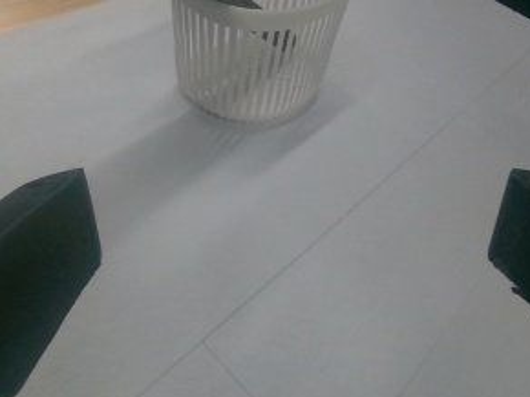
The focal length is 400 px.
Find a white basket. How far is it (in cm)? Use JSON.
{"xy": [253, 52], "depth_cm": 24.6}
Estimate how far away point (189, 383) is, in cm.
19.7
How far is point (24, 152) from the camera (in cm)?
25.8
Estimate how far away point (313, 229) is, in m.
0.26
